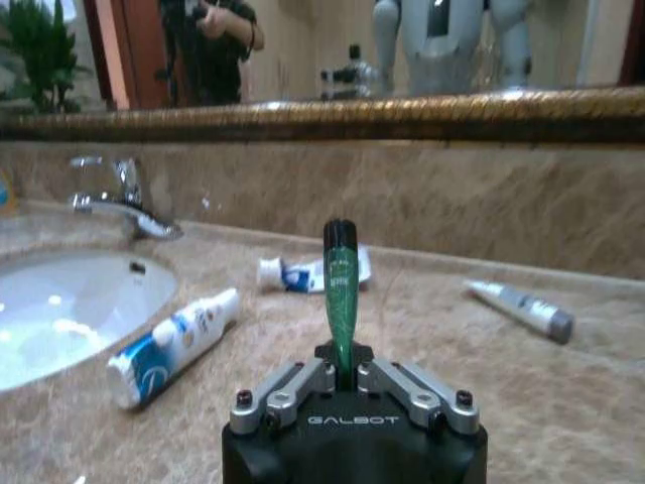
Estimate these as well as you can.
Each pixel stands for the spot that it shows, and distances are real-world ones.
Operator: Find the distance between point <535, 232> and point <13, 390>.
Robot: about 61.7 cm
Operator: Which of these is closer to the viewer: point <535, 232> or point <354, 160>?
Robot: point <535, 232>
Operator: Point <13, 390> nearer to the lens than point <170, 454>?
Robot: no
